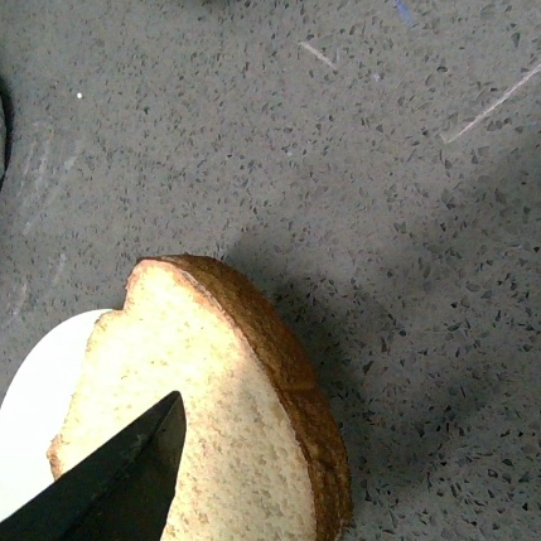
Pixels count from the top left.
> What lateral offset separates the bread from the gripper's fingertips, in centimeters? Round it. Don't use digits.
left three centimetres
